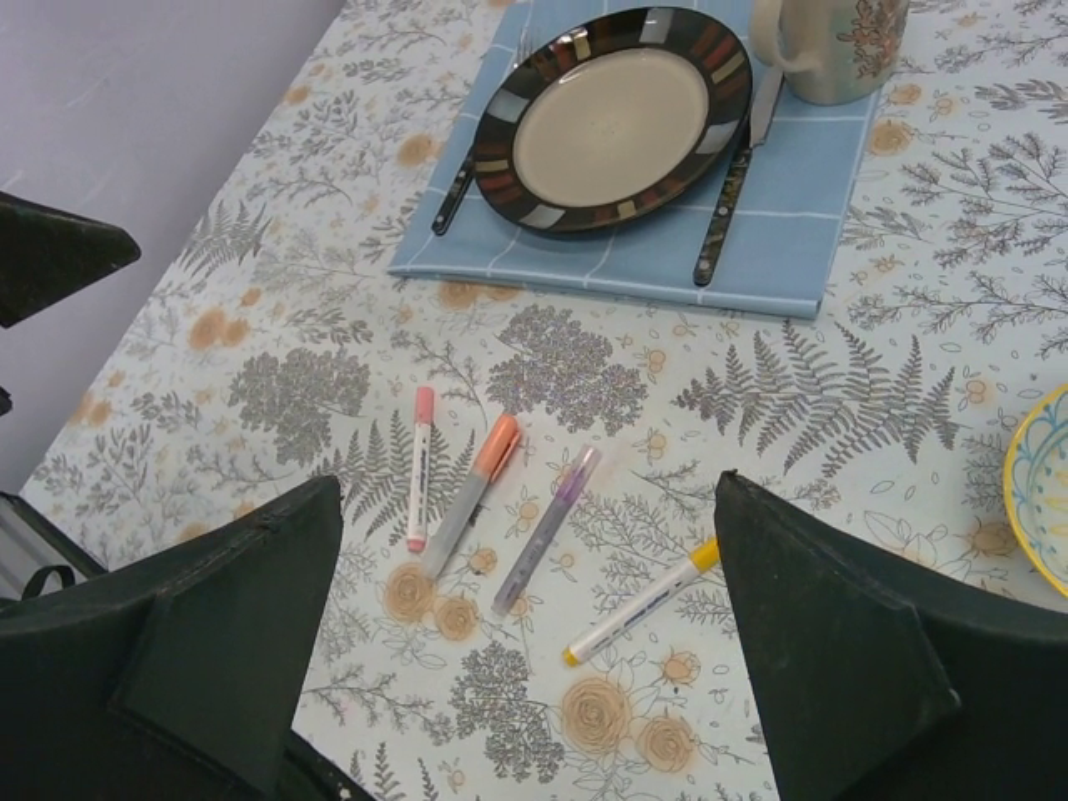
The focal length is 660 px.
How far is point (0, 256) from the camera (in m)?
0.249
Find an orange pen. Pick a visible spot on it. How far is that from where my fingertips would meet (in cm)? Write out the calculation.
Where the fingertips would meet: pixel (528, 492), depth ≈ 14.9 cm
Orange pen: pixel (503, 441), depth ≈ 43.7 cm
Forward = object depth − fingertip depth = 43.7 − 14.9 = 28.8 cm
Right of the fingertips ≈ -2.0 cm
Down from the fingertips ≈ 0.3 cm
Total distance = √(forward² + right² + down²) = √(28.8² + (-2.0)² + 0.3²) = 28.9 cm
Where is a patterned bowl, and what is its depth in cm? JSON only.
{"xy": [1037, 459], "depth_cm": 30.3}
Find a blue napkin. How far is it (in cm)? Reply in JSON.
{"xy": [780, 246], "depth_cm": 43.2}
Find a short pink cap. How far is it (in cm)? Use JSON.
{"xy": [424, 396], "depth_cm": 49.4}
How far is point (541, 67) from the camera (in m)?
0.559
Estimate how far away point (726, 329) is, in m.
0.427
